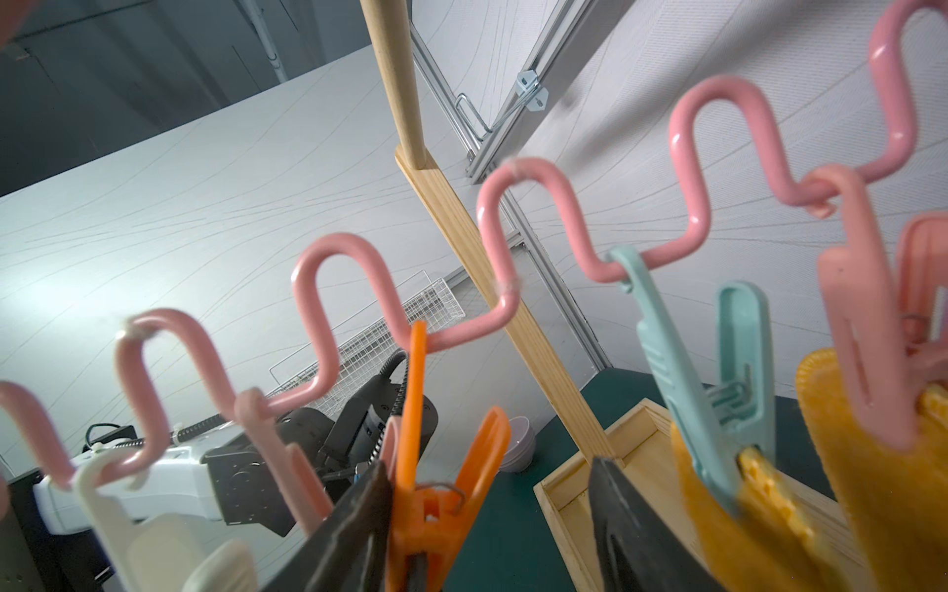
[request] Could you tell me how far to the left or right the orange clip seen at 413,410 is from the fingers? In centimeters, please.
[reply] Looks like 2.0 centimeters left.
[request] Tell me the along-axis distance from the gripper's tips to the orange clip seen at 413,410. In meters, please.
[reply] Roughly 0.005 meters ahead of the tips.
